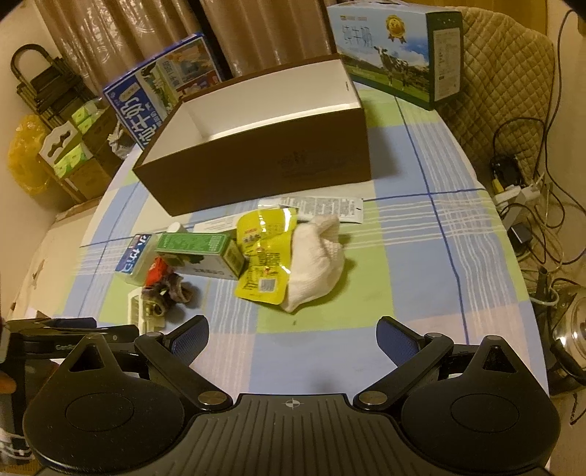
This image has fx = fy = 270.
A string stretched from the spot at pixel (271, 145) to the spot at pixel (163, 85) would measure 0.45 m.
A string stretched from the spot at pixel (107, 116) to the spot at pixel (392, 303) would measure 1.57 m.
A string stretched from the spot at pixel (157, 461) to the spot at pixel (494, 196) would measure 0.85 m.
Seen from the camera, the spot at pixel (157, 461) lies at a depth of 0.03 m.
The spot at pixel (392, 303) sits 0.27 m from the camera.
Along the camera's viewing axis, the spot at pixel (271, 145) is 0.33 m out.
